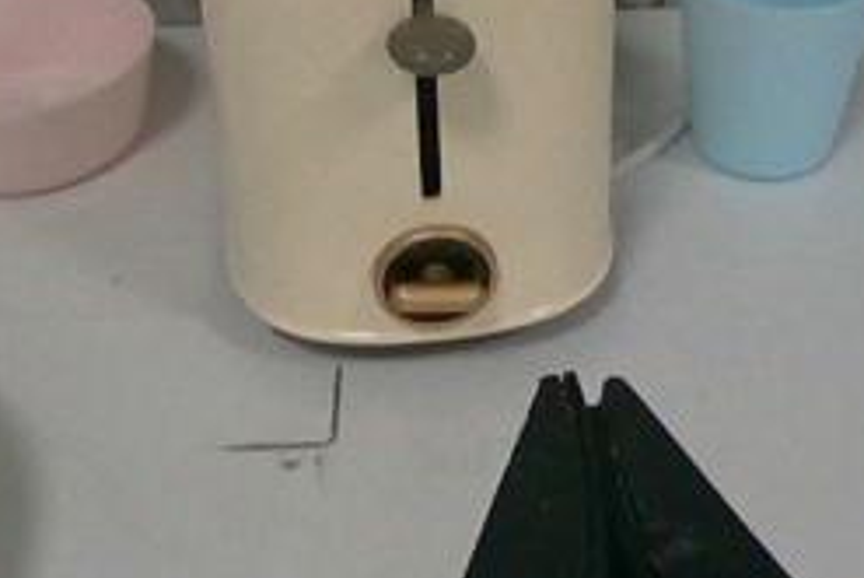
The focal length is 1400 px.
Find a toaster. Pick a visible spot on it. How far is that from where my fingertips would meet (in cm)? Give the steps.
Where the fingertips would meet: at (523, 404), depth ≈ 10.0 cm
Toaster: at (407, 12), depth ≈ 40.1 cm
Forward = object depth - fingertip depth = 40.1 - 10.0 = 30.1 cm
Right of the fingertips ≈ -1.0 cm
Down from the fingertips ≈ -4.5 cm
Total distance = sqrt(forward^2 + right^2 + down^2) = sqrt(30.1^2 + (-1.0)^2 + (-4.5)^2) = 30.5 cm
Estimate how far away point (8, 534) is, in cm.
40.6
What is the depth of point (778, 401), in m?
0.448
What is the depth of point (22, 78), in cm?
61.4
